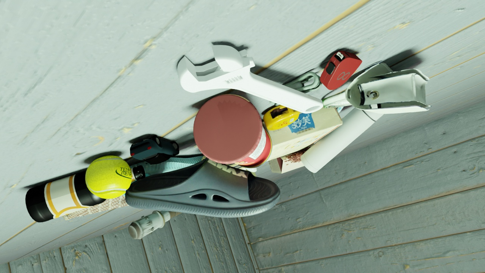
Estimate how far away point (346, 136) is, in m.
0.751
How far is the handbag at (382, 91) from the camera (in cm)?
60.2
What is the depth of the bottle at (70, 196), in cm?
57.7
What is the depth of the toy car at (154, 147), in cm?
54.2
